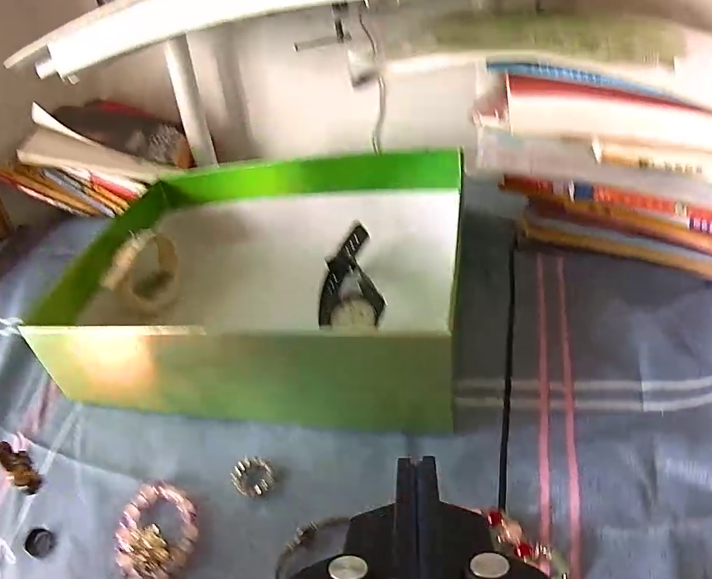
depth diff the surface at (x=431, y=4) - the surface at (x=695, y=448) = 26 centimeters
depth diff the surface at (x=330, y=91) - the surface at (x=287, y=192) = 16 centimeters
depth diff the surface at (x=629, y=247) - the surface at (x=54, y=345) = 5 centimeters
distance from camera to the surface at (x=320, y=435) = 25 centimeters
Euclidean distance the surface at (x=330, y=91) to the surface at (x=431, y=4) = 16 centimeters
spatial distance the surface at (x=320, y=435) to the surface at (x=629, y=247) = 25 centimeters
